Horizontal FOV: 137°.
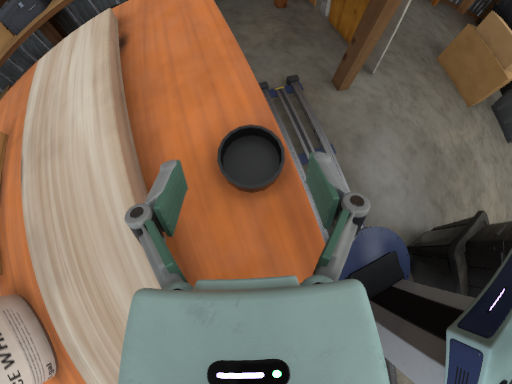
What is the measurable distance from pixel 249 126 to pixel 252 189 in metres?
0.062

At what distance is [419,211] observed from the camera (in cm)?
107.3

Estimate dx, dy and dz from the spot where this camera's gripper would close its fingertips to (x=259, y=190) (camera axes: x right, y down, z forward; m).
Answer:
(0.010, 0.009, 0.072)

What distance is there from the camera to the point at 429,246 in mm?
798

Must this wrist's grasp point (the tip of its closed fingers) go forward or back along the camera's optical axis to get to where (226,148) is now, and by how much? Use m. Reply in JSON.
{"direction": "forward", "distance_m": 0.080}

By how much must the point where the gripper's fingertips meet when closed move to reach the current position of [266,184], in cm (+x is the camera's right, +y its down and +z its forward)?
(1.6, 0.4, 5.6)

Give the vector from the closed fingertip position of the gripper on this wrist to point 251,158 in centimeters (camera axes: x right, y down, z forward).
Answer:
(0.2, -2.3, 8.0)

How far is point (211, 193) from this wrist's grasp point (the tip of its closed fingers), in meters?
0.088

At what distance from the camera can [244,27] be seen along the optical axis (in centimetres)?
130.5

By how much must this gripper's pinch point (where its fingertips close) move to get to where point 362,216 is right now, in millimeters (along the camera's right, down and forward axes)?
(57, 22, -42)

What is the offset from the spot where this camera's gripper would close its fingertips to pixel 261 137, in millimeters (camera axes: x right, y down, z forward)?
(12, -46, 84)

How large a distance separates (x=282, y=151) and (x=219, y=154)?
5.9 centimetres

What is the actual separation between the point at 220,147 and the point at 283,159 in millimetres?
60

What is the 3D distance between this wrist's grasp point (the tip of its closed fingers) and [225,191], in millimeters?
83

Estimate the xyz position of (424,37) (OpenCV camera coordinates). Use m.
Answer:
(1.865, -1.710, 1.398)

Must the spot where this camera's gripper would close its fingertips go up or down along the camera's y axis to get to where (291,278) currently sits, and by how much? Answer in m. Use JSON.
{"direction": "down", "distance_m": 0.037}

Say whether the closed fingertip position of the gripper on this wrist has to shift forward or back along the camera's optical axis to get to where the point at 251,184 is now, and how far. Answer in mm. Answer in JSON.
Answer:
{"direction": "forward", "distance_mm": 76}

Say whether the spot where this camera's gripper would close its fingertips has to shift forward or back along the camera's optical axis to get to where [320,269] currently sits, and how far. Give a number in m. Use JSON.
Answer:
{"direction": "back", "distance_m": 0.056}

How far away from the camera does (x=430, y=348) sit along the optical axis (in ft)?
1.014

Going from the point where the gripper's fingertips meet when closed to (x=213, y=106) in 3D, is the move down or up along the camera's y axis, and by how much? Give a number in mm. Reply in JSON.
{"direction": "up", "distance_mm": 88}
